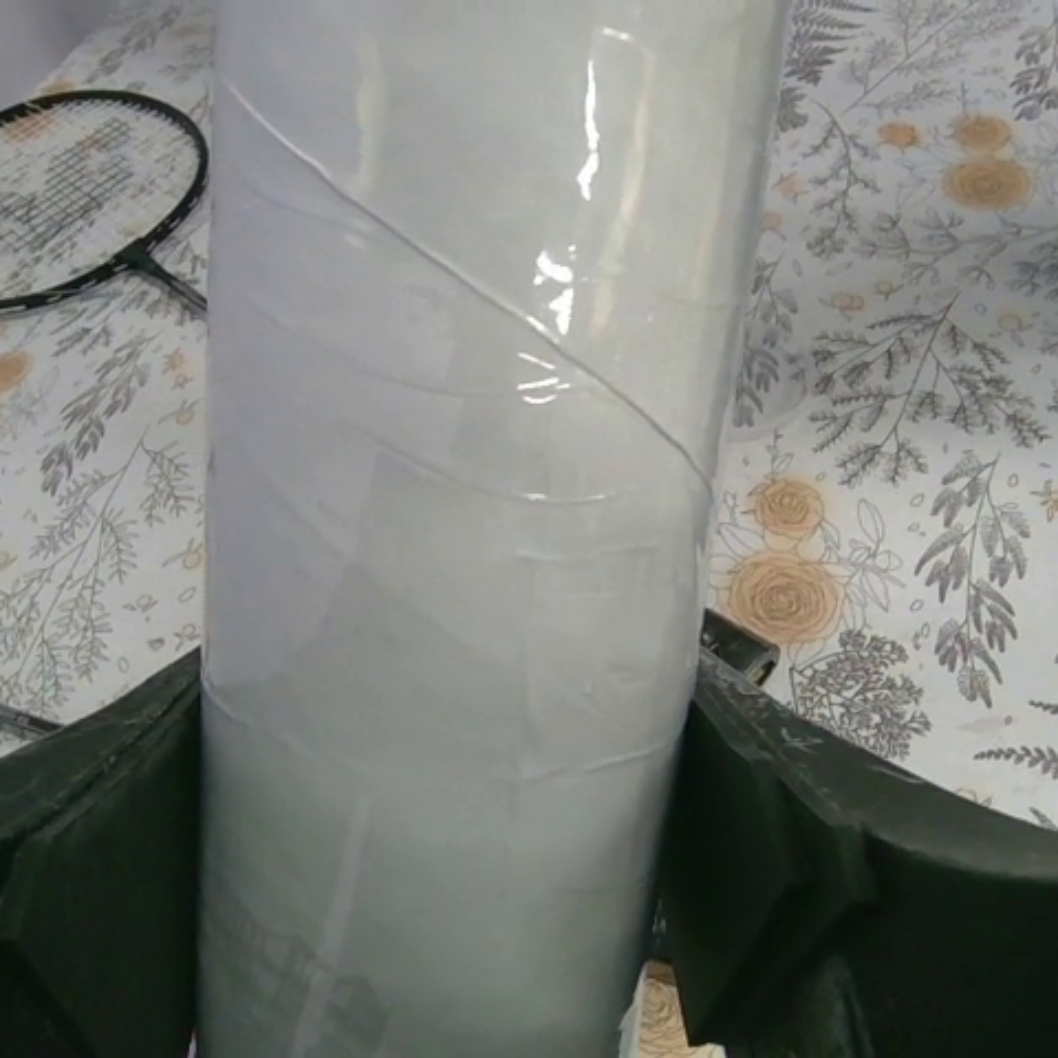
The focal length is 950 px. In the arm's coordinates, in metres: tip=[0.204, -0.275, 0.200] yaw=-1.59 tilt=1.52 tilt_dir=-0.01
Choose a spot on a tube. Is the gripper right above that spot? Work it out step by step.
Tube: at (486, 221)
Where the gripper would land: (453, 658)
Gap right in the picture ~ 0.019 m
Gap up in the picture ~ -0.005 m (measured in the arm's xy plane; from this camera angle, the point appears above the landing spot)
Picture right, in the arm's axes = (cos(yaw), sin(yaw)) = (cos(-1.59), sin(-1.59)) = (-0.019, -1.000)
Picture up, in the arm's axes = (-sin(yaw), cos(yaw)) = (1.000, -0.019)
Move = gap right * picture right + gap up * picture up = 0.019 * (-0.019, -1.000) + (-0.005) * (1.000, -0.019) = (-0.005, -0.019) m
New position = tip + move = (0.204, -0.275) + (-0.005, -0.019) = (0.199, -0.294) m
Distance to move = sqrt((-0.005)**2 + (-0.019)**2) = 0.01965 m
Lined up (within 0.02 m)? 0.01965 < 0.02, so yes
